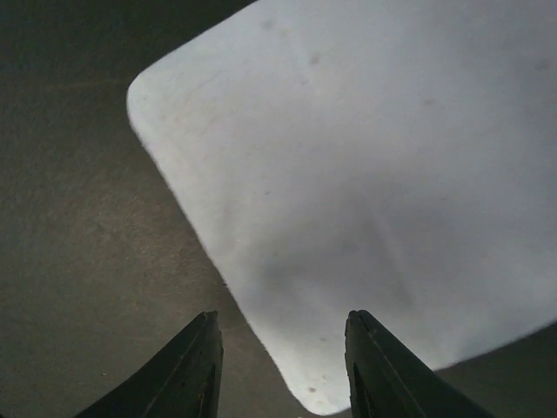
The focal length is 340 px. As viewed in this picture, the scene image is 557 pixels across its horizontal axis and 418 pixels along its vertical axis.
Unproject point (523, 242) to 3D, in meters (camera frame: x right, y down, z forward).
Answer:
(0.082, 0.011, 0.111)

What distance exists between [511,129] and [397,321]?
72 millimetres

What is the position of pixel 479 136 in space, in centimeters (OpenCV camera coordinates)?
(6.4, -2.3, 10.6)

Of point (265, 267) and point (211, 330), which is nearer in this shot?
point (211, 330)

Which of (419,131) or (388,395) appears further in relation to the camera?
(419,131)

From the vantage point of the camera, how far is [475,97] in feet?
0.341

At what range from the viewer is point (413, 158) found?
108 mm

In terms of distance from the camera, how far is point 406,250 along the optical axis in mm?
113

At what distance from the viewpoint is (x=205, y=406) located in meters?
0.081

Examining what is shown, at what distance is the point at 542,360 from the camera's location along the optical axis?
0.386 feet

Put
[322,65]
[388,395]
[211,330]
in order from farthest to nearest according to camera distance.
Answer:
[322,65] → [211,330] → [388,395]

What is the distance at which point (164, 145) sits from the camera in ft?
0.364

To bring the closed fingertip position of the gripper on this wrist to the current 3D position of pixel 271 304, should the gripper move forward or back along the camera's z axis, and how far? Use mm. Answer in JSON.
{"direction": "forward", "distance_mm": 23}

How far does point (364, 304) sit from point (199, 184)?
0.227 ft

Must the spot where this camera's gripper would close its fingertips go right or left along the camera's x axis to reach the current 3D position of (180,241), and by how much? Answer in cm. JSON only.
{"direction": "left", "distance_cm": 3.5}

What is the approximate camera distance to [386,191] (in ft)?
0.362

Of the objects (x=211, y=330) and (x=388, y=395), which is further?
(x=211, y=330)

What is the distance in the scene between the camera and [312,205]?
0.112m

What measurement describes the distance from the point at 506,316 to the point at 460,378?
2.7cm

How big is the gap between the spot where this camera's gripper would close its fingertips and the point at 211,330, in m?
0.022

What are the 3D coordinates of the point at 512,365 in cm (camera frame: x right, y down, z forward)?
(8.4, 5.5, 11.9)

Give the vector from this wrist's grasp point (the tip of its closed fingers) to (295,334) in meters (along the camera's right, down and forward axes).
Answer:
(0.004, 0.011, 0.025)

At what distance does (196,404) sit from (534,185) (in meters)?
0.118

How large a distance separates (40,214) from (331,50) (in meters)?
0.111

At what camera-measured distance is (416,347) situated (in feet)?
0.391

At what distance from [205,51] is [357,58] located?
47 mm

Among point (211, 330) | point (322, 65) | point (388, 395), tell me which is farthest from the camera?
point (322, 65)
